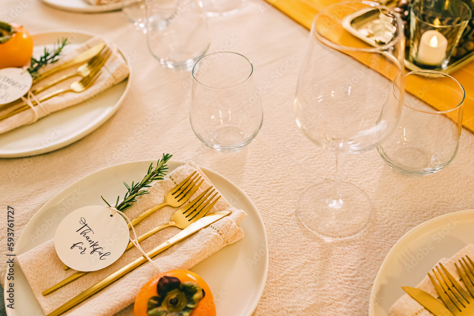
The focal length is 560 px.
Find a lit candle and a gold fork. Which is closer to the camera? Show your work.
Lit candle: pixel (432, 48), depth ≈ 71.5 cm
Gold fork: pixel (176, 221), depth ≈ 55.9 cm
Compare the depths: 55.9 < 71.5
Closer: gold fork
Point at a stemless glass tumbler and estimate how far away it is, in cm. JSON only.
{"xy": [426, 125], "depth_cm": 61.0}
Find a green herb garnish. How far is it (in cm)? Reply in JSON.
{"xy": [143, 184], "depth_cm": 58.3}
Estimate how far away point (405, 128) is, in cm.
62.3
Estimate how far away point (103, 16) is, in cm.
90.6
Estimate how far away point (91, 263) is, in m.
0.53
